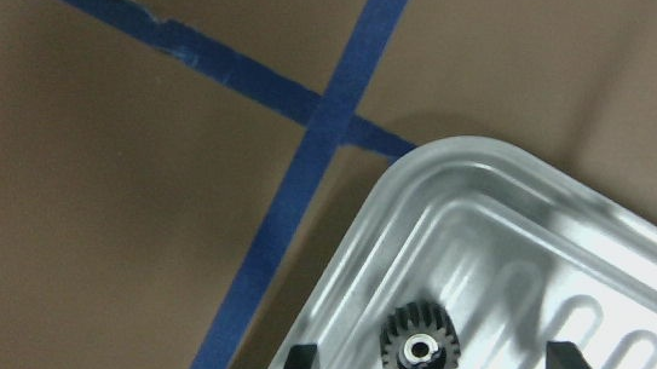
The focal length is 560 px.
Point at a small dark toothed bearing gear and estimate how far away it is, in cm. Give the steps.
Position in the image: (418, 340)
Opposite edges: (382, 358), (455, 333)
Size in the image = √((455 - 382)² + (358 - 333)²) = 77 px
True size ≈ 2.1 cm
Distance from the camera = focal length · true size / size in the image = 560 · 2.1 / 77 = 15.3 cm
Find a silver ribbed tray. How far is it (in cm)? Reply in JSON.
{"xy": [472, 225], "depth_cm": 15.6}
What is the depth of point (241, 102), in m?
0.16
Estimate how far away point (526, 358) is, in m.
0.16
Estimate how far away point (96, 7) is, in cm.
15.5
